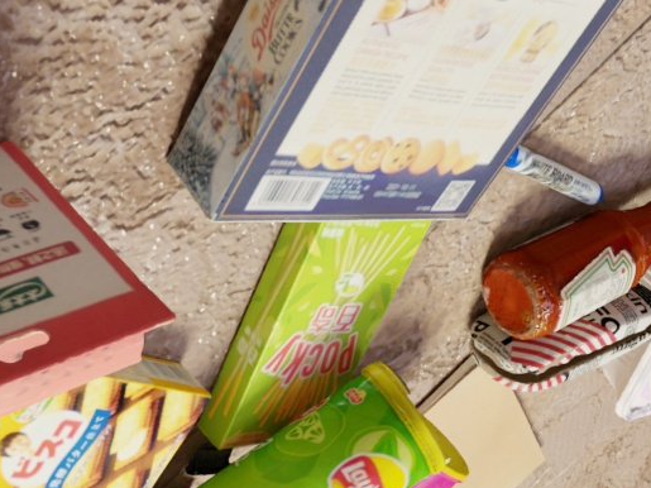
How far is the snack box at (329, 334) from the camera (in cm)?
63.8
